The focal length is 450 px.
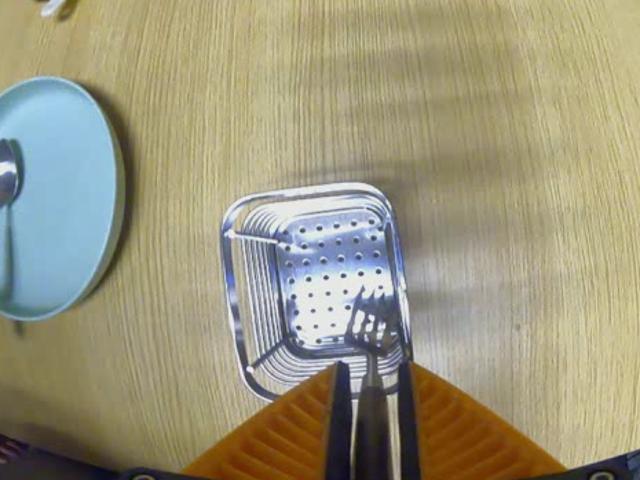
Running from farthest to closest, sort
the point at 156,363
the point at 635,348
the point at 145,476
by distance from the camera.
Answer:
1. the point at 156,363
2. the point at 635,348
3. the point at 145,476

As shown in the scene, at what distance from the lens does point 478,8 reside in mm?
267

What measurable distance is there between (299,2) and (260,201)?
0.570 feet

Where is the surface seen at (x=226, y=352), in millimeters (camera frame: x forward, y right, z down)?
(289, -63, 87)

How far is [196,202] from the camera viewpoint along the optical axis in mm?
295

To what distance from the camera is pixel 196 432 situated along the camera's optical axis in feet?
0.96

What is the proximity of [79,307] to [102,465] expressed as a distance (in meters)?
0.17

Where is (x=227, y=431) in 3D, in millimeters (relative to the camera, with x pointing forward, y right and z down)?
(289, -68, 156)

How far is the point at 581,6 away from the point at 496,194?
0.19 metres

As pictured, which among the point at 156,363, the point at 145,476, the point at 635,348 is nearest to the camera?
the point at 145,476

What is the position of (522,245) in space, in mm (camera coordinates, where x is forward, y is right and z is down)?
(257, 123, 6)

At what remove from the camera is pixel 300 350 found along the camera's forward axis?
0.28 metres

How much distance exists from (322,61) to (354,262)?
6.14 inches

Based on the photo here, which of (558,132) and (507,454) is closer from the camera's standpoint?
(507,454)

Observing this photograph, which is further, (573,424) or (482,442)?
(573,424)

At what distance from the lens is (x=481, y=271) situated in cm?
26.1

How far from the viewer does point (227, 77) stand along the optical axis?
0.971 feet

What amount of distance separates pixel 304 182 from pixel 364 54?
0.11 metres

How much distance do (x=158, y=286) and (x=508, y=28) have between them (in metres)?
0.32

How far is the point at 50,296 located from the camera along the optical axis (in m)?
0.30

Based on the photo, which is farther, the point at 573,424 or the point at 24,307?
the point at 24,307

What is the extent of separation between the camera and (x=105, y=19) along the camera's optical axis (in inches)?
12.67

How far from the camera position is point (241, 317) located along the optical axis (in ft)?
0.93
